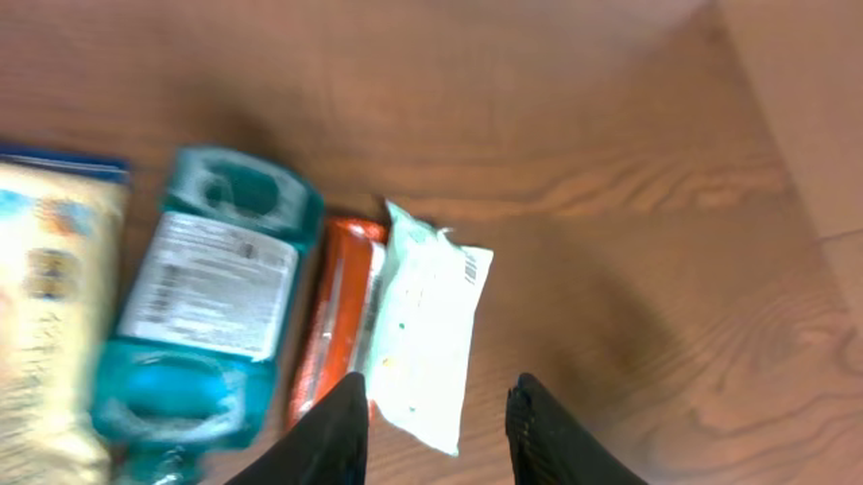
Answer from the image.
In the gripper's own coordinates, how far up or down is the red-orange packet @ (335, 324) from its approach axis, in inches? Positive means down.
2.3
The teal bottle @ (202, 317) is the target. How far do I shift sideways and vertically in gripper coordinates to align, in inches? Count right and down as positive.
(-3.7, 1.3)
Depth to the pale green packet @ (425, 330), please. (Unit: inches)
9.1
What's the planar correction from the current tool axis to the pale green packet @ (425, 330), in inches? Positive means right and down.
(-0.2, 2.8)
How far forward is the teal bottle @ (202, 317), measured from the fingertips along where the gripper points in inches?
2.9
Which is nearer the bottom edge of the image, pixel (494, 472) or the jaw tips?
pixel (494, 472)
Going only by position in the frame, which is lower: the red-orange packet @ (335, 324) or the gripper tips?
the gripper tips
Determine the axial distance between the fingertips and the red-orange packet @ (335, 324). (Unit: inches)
4.1
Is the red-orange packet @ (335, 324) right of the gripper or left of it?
left
